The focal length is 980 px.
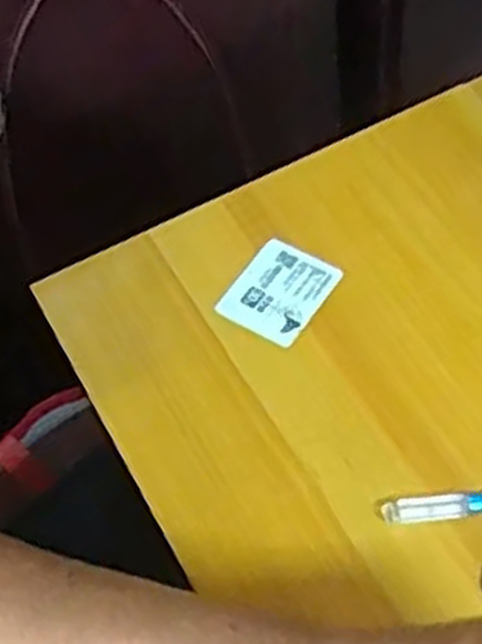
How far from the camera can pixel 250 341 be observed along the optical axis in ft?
1.749

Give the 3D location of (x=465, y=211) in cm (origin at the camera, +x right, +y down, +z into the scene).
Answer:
(13.0, -6.3, 56.2)

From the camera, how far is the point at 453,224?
55.9 centimetres

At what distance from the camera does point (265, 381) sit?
0.518m

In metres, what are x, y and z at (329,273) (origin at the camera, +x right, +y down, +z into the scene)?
(0.050, -0.027, 0.550)

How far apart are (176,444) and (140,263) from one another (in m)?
0.122

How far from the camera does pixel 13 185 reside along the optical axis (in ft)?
2.234

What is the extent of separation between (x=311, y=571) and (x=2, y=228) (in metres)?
0.367

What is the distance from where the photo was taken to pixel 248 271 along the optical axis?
55.6 centimetres

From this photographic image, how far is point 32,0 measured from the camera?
60.1cm

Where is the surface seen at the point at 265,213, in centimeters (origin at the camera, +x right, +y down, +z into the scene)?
(1.5, -6.4, 57.7)

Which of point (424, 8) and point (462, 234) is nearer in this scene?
point (462, 234)

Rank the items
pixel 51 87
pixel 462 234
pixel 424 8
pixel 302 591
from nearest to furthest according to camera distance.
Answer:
1. pixel 302 591
2. pixel 462 234
3. pixel 51 87
4. pixel 424 8

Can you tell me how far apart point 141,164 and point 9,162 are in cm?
9.5

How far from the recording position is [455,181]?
1.875ft

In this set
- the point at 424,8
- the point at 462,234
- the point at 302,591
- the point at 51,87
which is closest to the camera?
the point at 302,591

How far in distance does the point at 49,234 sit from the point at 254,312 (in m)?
0.236

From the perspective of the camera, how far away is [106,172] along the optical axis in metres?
0.705

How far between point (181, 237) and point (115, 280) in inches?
1.87

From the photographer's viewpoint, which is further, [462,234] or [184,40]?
[184,40]

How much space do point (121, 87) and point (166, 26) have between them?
51mm

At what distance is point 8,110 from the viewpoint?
639 millimetres
